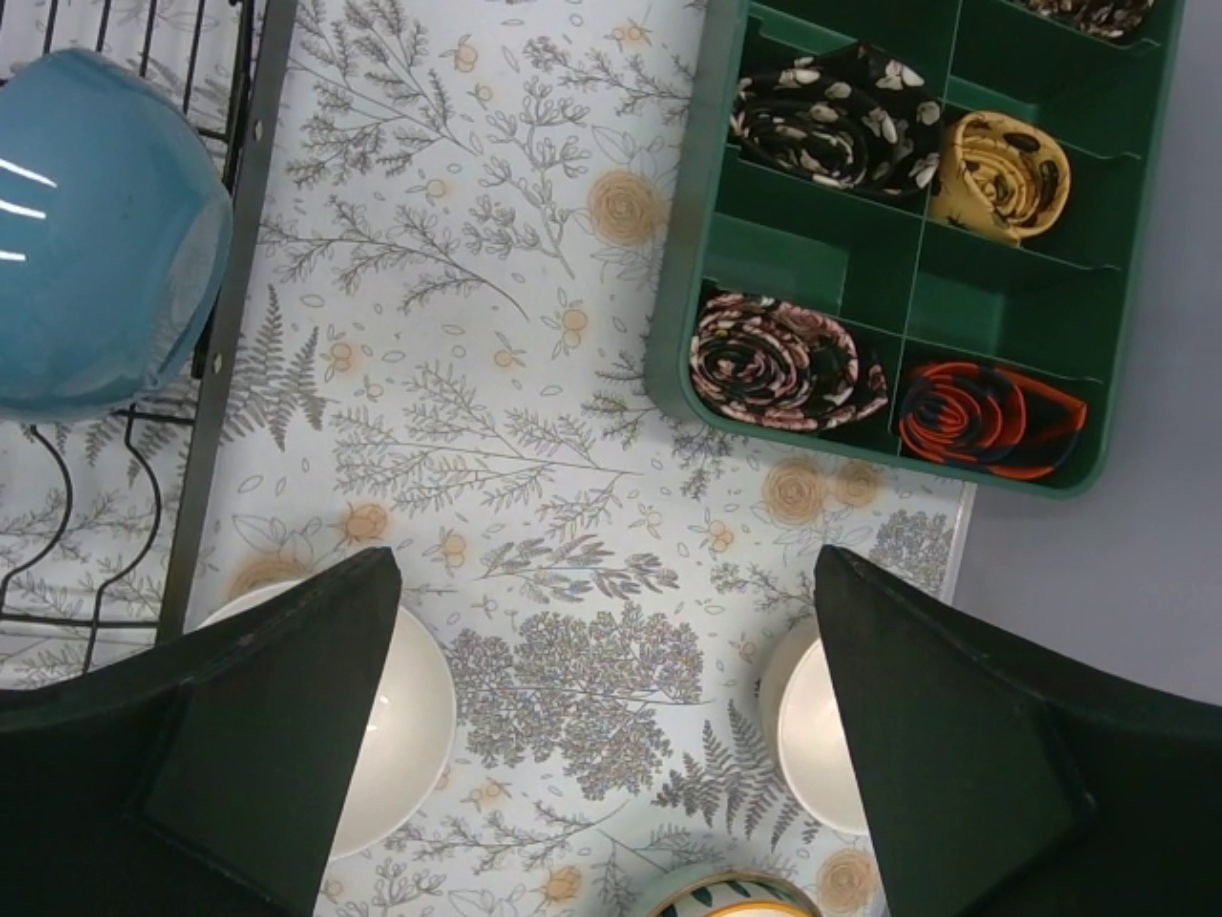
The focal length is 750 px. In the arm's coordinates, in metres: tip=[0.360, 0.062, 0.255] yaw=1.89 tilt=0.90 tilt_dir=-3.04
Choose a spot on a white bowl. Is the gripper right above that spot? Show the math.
White bowl: at (804, 730)
Spot straight below the gripper: (489, 503)
Gap right in the picture ≈ 0.179 m
Gap up in the picture ≈ -0.132 m
Picture right, in the arm's axes = (cos(yaw), sin(yaw)) = (cos(1.89), sin(1.89)) = (-0.314, 0.949)
Picture up, in the arm's axes = (-sin(yaw), cos(yaw)) = (-0.949, -0.314)
Move = gap right × picture right + gap up × picture up = 0.179 × (-0.314, 0.949) + (-0.132) × (-0.949, -0.314) = (0.069, 0.211) m
Target = tip + move = (0.360, 0.062) + (0.069, 0.211) = (0.429, 0.273) m
Distance to move = √(0.069² + 0.211²) = 0.222 m
Lined up (within 0.02 m)? 0.222 ≥ 0.02, so no
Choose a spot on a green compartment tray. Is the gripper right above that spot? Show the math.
Green compartment tray: at (1066, 75)
Spot straight below the gripper: (489, 503)
Gap right in the picture ≈ 0.317 m
Gap up in the picture ≈ 0.240 m
Picture right, in the arm's axes = (cos(yaw), sin(yaw)) = (cos(1.89), sin(1.89)) = (-0.314, 0.949)
Picture up, in the arm's axes = (-sin(yaw), cos(yaw)) = (-0.949, -0.314)
Move = gap right × picture right + gap up × picture up = 0.317 × (-0.314, 0.949) + 0.240 × (-0.949, -0.314) = (-0.327, 0.225) m
Target = tip + move = (0.360, 0.062) + (-0.327, 0.225) = (0.033, 0.287) m
Distance to move = √((-0.327)² + 0.225²) = 0.397 m
Lined up (within 0.02 m)? 0.397 ≥ 0.02, so no
